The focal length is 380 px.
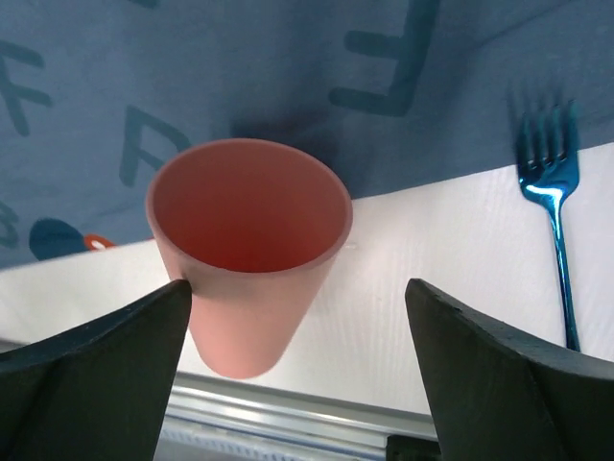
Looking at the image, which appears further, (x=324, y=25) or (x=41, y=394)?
(x=324, y=25)

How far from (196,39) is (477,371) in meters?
0.173

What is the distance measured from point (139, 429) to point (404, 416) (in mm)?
276

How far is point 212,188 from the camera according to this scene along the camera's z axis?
0.588ft

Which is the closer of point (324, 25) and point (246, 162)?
point (324, 25)

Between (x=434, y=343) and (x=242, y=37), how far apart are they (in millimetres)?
148

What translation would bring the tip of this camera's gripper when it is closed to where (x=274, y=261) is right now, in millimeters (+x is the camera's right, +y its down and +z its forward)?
(-14, -5, 61)

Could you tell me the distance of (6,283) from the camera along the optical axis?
349 millimetres

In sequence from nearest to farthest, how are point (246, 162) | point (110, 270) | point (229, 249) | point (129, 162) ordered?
point (246, 162)
point (229, 249)
point (129, 162)
point (110, 270)

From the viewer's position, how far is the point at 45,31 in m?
0.185

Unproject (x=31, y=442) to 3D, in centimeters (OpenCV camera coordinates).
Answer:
(-4.6, 3.5, 6.3)

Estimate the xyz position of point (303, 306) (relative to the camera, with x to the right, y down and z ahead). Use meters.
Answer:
(-0.001, 0.033, 0.170)

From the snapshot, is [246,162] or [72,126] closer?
[246,162]

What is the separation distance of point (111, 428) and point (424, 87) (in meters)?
0.162

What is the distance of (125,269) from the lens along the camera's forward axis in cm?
29.0

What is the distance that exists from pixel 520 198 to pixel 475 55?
72 mm

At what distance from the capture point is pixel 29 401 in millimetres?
61

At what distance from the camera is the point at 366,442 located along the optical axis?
361 mm

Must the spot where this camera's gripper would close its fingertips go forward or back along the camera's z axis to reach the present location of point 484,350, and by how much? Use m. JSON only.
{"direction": "back", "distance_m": 0.063}

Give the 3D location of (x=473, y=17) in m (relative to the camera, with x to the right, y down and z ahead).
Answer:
(0.063, -0.082, 0.141)

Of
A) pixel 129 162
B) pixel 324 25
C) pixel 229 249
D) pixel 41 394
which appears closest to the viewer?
pixel 41 394

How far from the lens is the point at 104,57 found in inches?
7.34

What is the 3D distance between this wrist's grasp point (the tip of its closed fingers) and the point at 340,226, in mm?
32

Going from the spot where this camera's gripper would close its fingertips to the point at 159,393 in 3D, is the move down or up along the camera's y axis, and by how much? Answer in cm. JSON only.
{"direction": "down", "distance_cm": 2.9}

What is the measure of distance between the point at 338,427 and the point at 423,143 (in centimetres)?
29.6

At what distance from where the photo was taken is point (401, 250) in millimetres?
215

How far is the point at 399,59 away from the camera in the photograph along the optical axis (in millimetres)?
156
